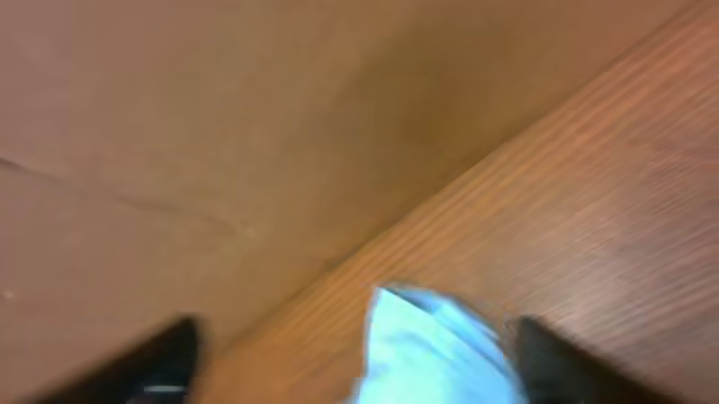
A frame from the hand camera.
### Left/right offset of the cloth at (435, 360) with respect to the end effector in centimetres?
right: 5.9

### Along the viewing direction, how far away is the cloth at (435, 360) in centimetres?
27.5

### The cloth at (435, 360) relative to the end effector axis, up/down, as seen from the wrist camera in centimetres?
down: 15.4

